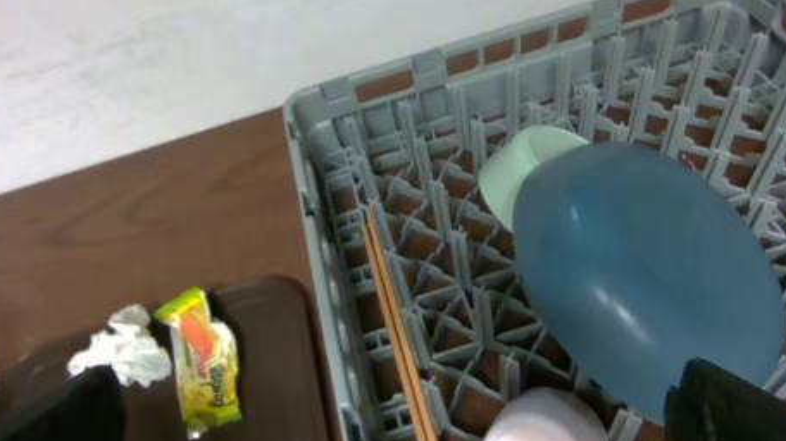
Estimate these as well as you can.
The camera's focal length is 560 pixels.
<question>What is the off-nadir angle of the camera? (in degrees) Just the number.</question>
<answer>38</answer>
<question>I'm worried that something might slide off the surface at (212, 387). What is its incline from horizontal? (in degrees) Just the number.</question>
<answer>3</answer>
